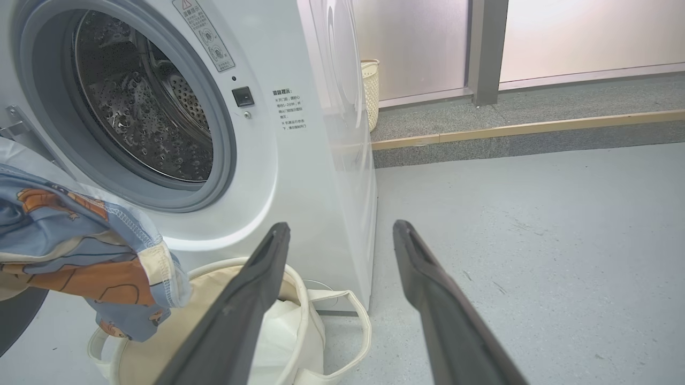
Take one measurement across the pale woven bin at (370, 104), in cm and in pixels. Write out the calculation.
Actual span ~ 26.4 cm
Opposite edges: (369, 60), (371, 130)
Span in the image = sqrt((371 - 369)**2 + (130 - 60)**2) = 70 px
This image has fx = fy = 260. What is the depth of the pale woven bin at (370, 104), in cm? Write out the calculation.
Depth = focal length * actual span / span in the image = 260 * 26.4 / 70 = 98.1 cm
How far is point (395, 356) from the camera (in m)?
0.506
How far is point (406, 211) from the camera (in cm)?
84.8
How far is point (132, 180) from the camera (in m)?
0.488
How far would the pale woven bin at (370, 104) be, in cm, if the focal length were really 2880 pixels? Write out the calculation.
Depth = focal length * actual span / span in the image = 2880 * 26.4 / 70 = 1086.2 cm
